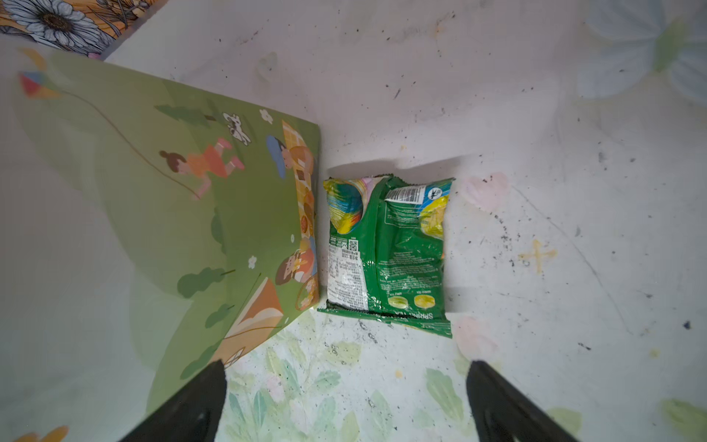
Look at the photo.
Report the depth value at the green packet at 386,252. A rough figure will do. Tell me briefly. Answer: Roughly 9 inches from the viewpoint.
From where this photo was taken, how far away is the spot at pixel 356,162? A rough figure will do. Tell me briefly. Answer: Approximately 11 inches.
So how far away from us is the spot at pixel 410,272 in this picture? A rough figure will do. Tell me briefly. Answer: It's about 9 inches away.
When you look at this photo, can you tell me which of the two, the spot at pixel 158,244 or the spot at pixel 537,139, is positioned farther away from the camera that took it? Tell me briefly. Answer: The spot at pixel 537,139 is farther.
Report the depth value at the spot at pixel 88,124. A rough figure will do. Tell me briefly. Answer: 4 inches or so.
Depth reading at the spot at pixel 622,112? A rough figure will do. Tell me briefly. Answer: Looks like 7 inches.
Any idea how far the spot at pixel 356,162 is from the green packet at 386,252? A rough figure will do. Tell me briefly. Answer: Estimated: 4 inches.
